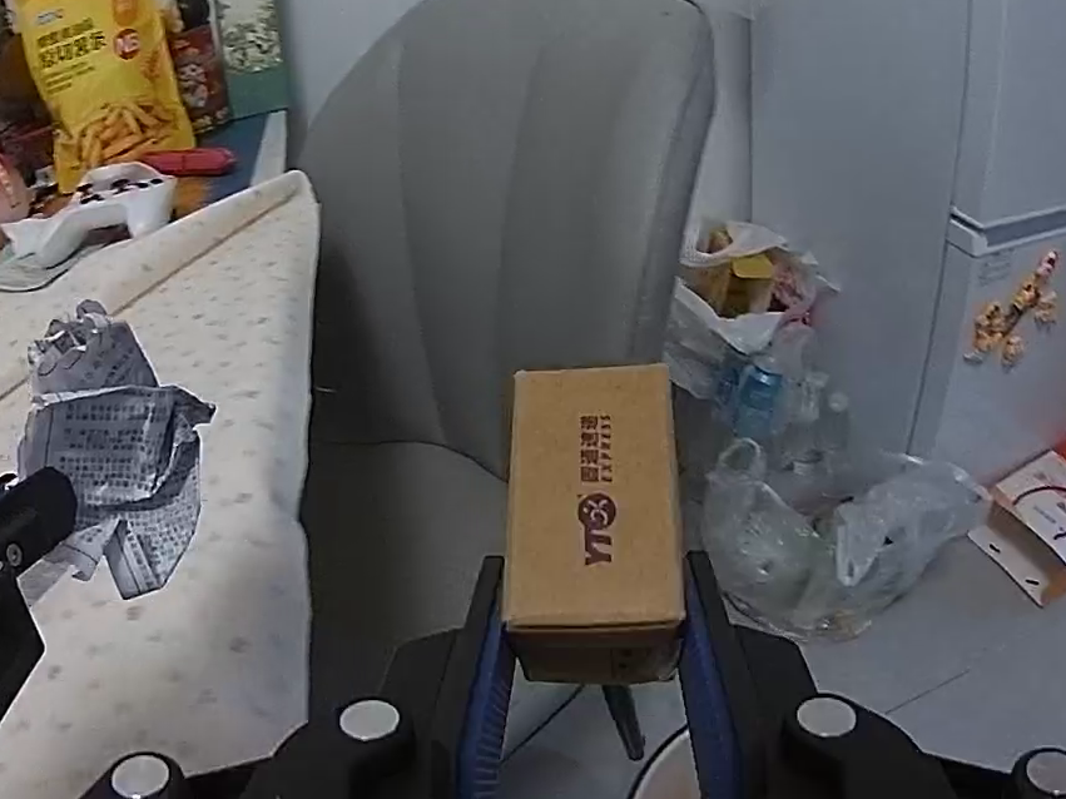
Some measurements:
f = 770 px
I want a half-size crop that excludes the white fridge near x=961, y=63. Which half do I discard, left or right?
Right

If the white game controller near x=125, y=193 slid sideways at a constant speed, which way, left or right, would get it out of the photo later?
Right

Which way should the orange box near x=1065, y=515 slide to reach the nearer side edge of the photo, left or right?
Right

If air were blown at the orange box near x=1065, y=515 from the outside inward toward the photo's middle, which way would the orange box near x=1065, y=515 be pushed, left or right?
Left

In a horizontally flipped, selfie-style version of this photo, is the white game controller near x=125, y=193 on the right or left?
Right

